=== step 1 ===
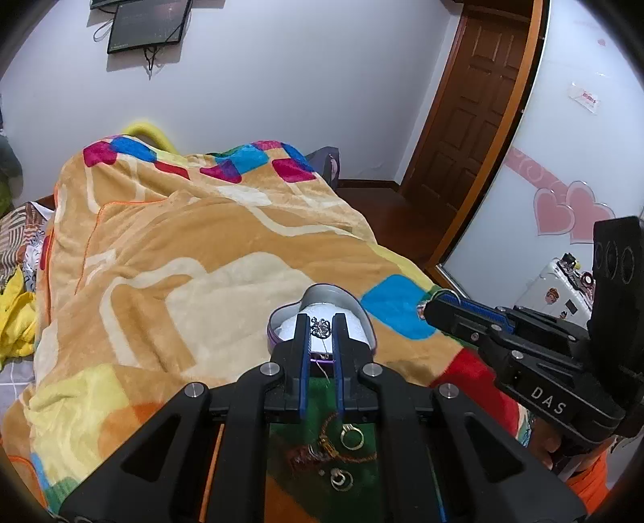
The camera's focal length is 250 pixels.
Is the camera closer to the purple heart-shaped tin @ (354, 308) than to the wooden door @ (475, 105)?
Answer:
Yes.
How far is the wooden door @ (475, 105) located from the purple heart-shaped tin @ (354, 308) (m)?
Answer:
1.95
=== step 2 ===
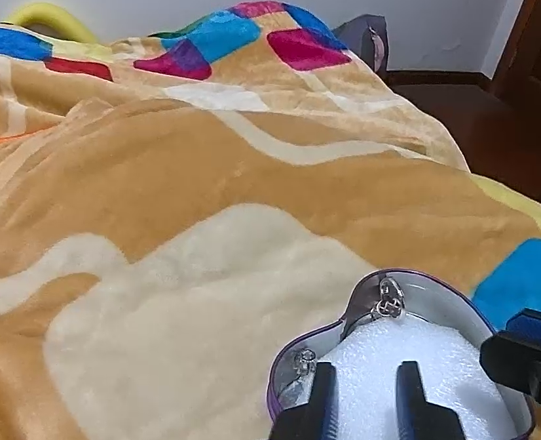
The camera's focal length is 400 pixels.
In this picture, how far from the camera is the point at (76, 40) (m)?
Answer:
1.09
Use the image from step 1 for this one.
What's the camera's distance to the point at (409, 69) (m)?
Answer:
1.40
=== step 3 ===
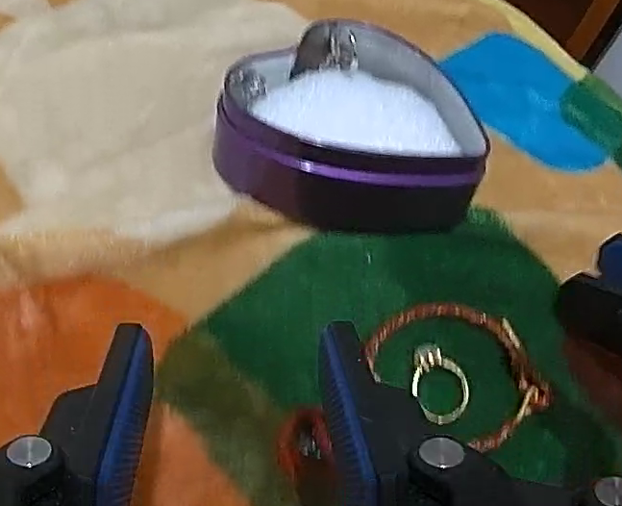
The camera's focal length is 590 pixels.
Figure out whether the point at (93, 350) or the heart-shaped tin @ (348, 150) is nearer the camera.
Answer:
point at (93, 350)
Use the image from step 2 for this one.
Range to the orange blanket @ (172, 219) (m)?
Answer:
0.22
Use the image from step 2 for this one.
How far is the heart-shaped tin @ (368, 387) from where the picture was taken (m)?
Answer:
0.14
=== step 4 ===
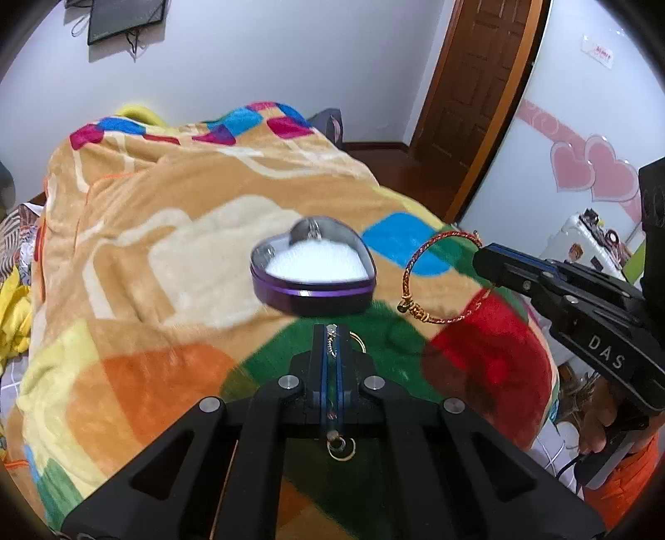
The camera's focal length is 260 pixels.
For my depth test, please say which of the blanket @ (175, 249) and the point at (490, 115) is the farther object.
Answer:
point at (490, 115)
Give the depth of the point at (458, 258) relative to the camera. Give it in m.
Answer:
0.28
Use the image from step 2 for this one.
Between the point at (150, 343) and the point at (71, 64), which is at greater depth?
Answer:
point at (71, 64)
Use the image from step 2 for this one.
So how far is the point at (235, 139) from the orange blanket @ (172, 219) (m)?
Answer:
0.08
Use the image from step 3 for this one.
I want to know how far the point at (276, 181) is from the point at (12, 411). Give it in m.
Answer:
0.12
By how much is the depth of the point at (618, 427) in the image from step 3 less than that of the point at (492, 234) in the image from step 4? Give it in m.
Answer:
0.87
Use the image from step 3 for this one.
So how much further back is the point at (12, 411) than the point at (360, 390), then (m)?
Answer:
0.03
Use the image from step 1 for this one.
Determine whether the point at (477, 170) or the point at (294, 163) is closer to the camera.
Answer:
point at (294, 163)
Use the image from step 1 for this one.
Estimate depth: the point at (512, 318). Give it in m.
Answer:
0.13
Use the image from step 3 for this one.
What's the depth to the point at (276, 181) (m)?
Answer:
0.20
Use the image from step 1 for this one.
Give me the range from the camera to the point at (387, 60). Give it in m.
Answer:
1.28
